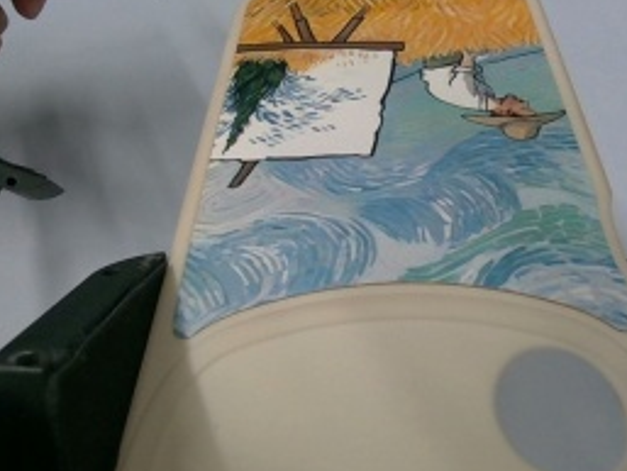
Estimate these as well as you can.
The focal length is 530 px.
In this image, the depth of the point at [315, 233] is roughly 0.10 metres.
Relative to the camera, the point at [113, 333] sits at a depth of 0.08 metres.
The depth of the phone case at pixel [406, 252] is 0.09 metres.
